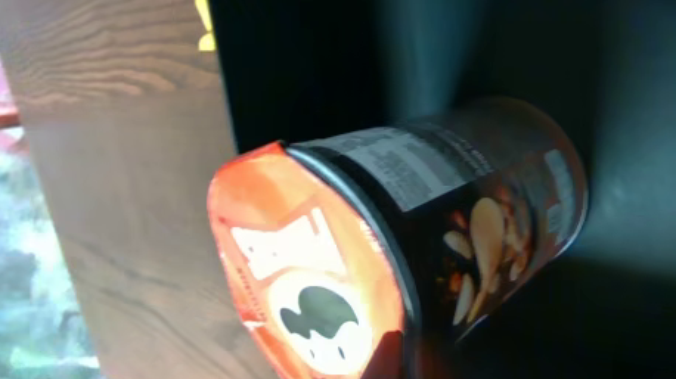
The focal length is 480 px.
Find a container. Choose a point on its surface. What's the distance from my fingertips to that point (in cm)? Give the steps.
Where the fingertips would meet: at (401, 365), depth ≈ 9.5 cm
Container: at (388, 226), depth ≈ 9.7 cm
Forward = object depth − fingertip depth = 9.7 − 9.5 = 0.2 cm
Right of the fingertips ≈ -0.3 cm
Down from the fingertips ≈ -2.7 cm
Straight-line distance = √(forward² + right² + down²) = √(0.2² + (-0.3)² + (-2.7)²) = 2.7 cm
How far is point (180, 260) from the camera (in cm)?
43.3
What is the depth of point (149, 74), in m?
0.37
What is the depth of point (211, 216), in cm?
12.5
